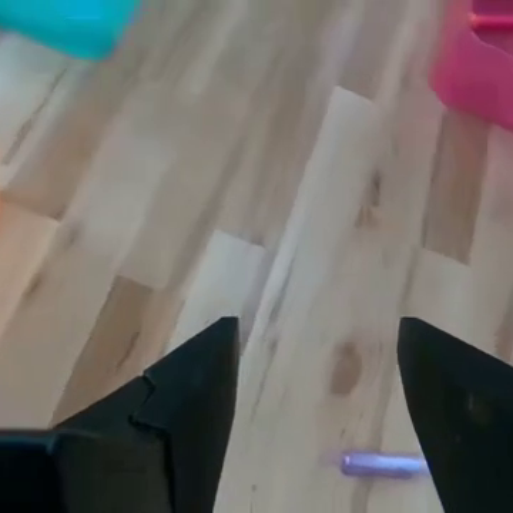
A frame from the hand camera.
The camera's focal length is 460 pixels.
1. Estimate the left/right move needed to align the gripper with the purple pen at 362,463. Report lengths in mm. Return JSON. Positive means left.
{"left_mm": -35}
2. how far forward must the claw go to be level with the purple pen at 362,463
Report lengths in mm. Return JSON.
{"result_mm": 120}
